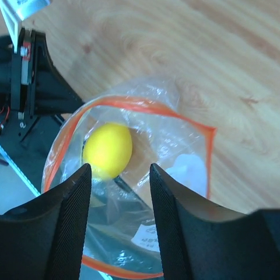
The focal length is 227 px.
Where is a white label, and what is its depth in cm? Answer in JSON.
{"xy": [151, 236], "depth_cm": 33.2}
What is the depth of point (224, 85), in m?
0.303
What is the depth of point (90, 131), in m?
0.327
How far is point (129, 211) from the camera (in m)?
0.345
